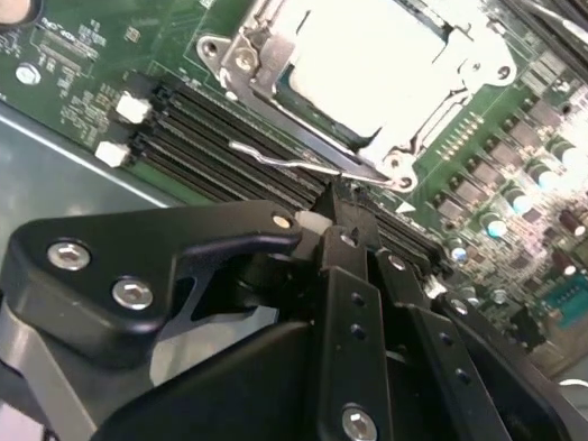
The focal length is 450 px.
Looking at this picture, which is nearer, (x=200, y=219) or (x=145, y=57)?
(x=200, y=219)

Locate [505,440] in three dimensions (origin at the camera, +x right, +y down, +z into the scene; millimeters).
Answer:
(34, 36, 69)

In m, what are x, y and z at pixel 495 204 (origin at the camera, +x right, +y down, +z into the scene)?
(0.089, -0.007, 0.193)

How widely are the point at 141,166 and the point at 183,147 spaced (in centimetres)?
2.1

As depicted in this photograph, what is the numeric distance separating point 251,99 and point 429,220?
0.094m

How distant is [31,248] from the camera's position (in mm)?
70

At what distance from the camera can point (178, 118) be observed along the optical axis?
17.4 cm

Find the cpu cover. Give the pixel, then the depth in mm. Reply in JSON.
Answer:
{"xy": [422, 123], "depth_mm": 170}

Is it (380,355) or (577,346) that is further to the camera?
(577,346)

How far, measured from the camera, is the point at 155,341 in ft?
0.234

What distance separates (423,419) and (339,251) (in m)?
0.047

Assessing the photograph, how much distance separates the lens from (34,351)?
0.230ft

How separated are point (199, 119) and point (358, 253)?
3.66 inches

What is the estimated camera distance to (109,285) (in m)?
0.070

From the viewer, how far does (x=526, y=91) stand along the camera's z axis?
16.8cm

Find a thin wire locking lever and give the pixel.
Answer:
(283, 163)

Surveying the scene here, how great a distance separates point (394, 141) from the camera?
0.173 m

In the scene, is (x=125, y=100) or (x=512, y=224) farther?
(x=512, y=224)

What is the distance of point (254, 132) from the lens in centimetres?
17.7
